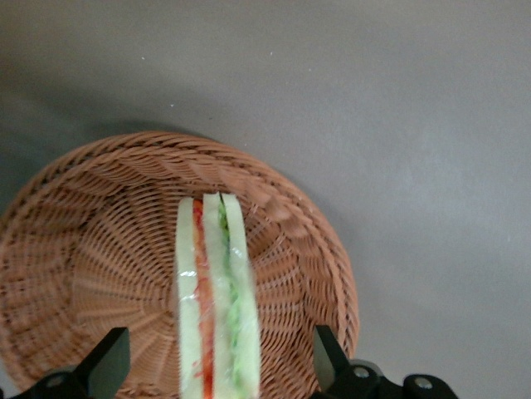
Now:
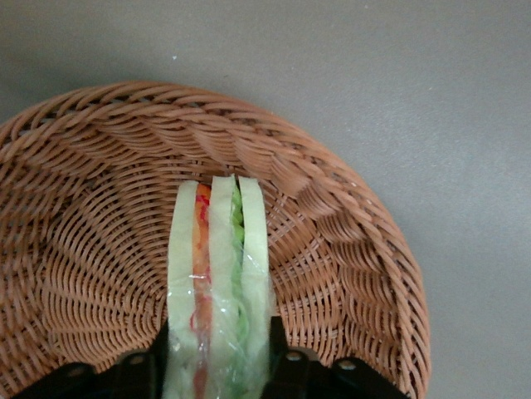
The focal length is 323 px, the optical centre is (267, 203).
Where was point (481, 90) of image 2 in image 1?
[393, 127]
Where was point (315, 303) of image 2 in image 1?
[281, 284]
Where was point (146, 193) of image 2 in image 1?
[153, 206]
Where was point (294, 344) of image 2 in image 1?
[267, 315]
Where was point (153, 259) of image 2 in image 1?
[159, 255]
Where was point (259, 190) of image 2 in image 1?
[237, 203]
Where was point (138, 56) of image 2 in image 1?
[143, 104]
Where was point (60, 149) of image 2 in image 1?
[92, 177]
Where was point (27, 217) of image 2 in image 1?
[63, 226]
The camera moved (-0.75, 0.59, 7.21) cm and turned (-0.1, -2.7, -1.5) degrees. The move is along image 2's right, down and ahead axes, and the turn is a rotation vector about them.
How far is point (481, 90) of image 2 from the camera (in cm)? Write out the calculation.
In image 1: (393, 127)
Lens distortion: small
With the camera's turn undone = (393, 127) rotated by (0.1, 2.7, 1.5) degrees = (413, 128)
Disparity in x = 413 - 481 = -68 px
Pixels from centre = 413 - 267 = 146 px
Depth = (focal length × move right - pixels from centre × move ahead) / disparity = (323 × (-0.75) - 146 × 7.21) / (-68) = (-242.25 - 1052.66) / (-68) = -1294.91 / (-68) = 19.0 cm
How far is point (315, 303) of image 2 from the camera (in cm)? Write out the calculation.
In image 1: (281, 284)
Lens distortion: small
With the camera's turn undone = (281, 284) rotated by (0.1, 2.7, 1.5) degrees = (294, 284)
Disparity in x = 294 - 315 = -21 px
Pixels from centre = 294 - 267 = 27 px
Depth = (focal length × move right - pixels from centre × move ahead) / disparity = (323 × (-0.75) - 27 × 7.21) / (-21) = (-242.25 - 194.67) / (-21) = -436.92 / (-21) = 20.8 cm
